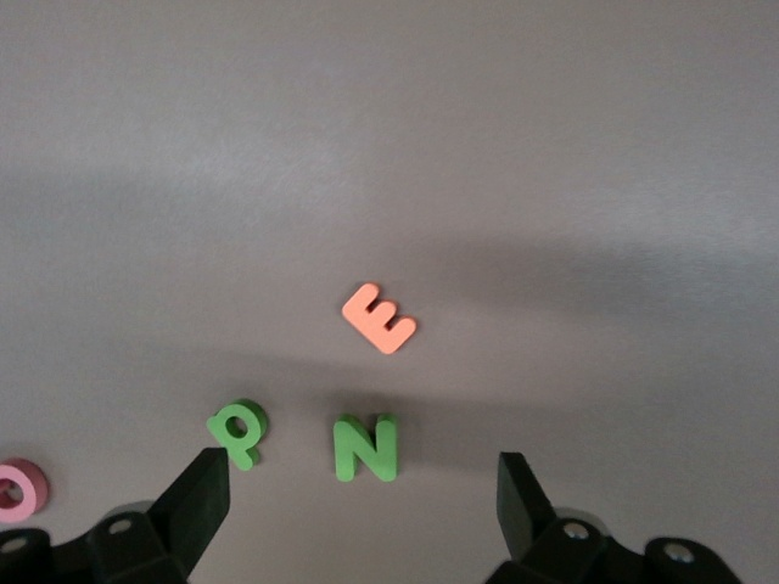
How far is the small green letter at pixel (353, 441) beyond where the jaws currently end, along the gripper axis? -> around 6.0 centimeters
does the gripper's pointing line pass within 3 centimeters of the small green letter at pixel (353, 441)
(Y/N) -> Y
